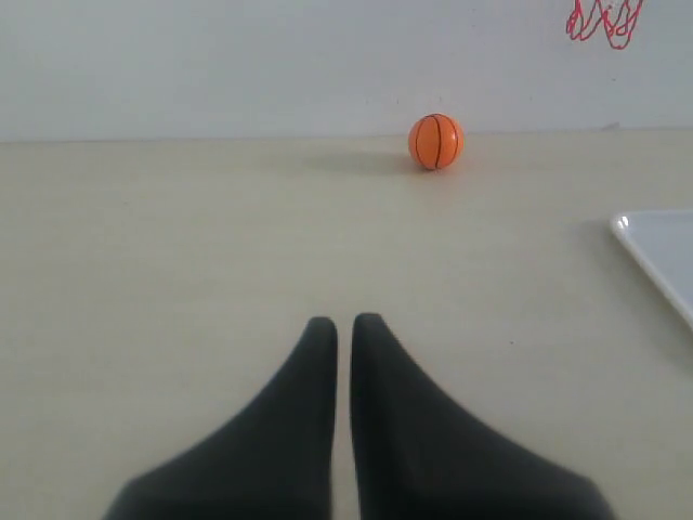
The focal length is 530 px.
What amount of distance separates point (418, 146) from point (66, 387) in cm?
39.5

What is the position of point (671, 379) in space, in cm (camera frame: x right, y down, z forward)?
(20.9, 9.2, 34.3)

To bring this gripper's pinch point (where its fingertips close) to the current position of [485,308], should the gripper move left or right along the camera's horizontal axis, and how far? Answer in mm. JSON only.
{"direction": "right", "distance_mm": 105}

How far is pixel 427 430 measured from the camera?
0.07m

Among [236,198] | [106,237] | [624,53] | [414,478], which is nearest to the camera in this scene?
[414,478]

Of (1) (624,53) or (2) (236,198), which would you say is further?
(1) (624,53)

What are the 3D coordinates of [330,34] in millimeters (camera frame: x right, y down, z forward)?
(-16, -231, 612)

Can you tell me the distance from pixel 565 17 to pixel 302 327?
18.50 inches

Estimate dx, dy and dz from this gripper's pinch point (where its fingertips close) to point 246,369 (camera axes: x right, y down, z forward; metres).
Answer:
(-0.067, 0.057, 0.235)

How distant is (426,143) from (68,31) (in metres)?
0.42

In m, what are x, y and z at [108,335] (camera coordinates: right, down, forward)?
(-0.169, 0.071, 0.385)

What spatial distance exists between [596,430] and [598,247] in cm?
20.0

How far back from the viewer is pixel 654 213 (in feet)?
1.65

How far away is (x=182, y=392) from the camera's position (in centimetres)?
34.0

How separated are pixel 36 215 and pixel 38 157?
0.15m

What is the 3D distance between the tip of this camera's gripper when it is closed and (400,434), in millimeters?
51

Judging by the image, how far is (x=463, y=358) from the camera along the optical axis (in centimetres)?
36.2

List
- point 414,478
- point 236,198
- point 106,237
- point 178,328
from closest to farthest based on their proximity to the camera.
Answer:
point 414,478 < point 178,328 < point 106,237 < point 236,198

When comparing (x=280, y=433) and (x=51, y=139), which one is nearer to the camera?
(x=280, y=433)

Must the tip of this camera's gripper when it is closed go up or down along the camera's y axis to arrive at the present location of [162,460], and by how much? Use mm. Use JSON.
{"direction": "down", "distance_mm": 93}

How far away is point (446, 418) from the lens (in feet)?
0.24

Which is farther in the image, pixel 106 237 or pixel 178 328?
pixel 106 237

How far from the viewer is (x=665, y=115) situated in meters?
0.67

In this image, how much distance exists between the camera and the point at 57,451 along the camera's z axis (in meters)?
0.31

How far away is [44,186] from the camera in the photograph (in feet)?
1.91

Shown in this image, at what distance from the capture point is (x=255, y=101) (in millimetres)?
657

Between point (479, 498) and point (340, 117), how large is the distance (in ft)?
2.12
